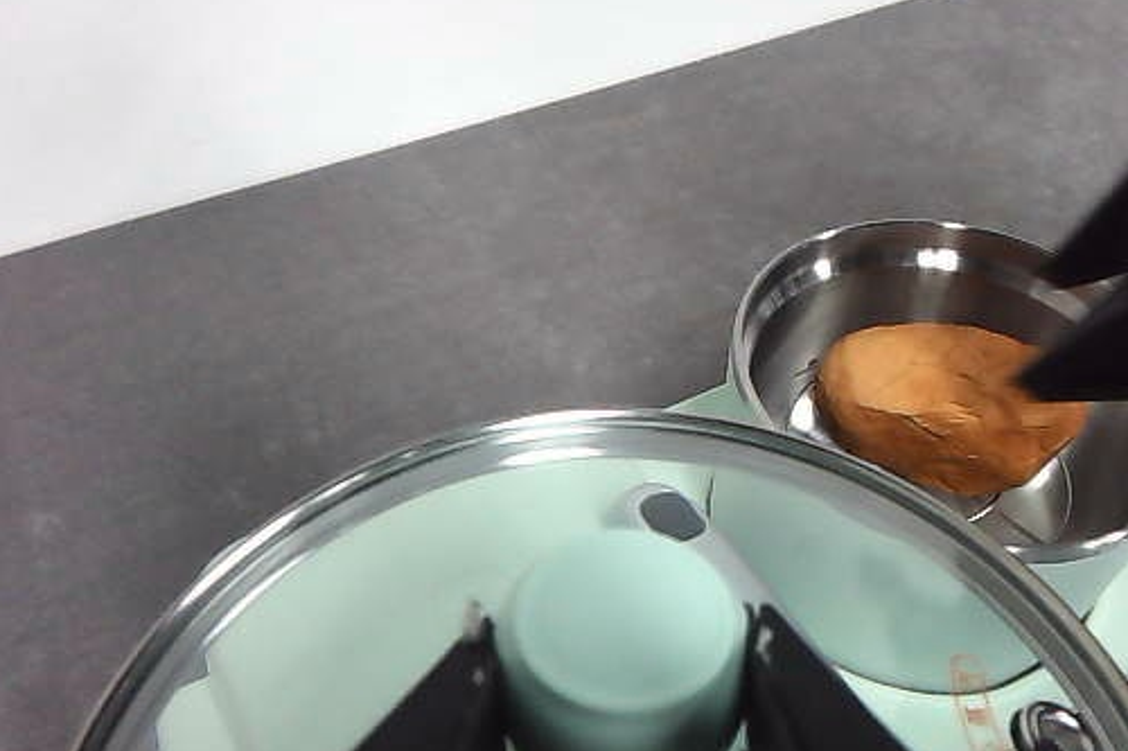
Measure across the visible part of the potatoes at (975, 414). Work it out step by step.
Actual span ≈ 9.1 cm
Opposite edges: (818, 371), (1070, 440)
Span in the image = √((1070 − 818)² + (440 − 371)²) = 261 px
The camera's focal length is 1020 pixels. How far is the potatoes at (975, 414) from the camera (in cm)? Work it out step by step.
Depth = focal length × actual span / span in the image = 1020 × 9.1 / 261 = 35.6 cm
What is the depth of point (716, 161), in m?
0.67
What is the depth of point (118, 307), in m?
0.56
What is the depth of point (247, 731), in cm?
30.6
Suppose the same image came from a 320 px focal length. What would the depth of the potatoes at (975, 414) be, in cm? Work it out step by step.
Depth = focal length × actual span / span in the image = 320 × 9.1 / 261 = 11.2 cm
